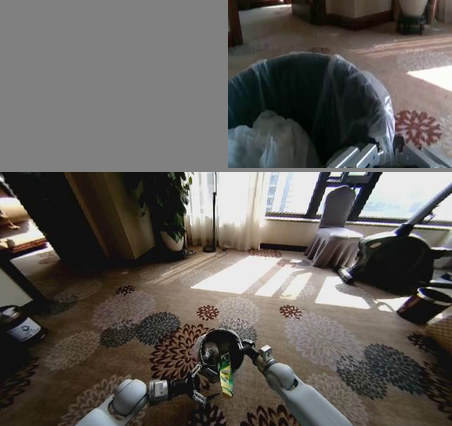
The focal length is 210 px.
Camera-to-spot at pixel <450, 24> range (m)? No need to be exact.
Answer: 2.2 metres
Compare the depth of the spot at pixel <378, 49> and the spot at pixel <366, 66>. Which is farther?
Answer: The spot at pixel <378, 49>
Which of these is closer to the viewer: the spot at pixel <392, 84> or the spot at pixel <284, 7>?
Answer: The spot at pixel <392, 84>
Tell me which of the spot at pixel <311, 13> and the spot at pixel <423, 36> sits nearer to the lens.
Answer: The spot at pixel <423, 36>
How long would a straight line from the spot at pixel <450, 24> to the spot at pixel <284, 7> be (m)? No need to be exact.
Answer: 2.4 metres
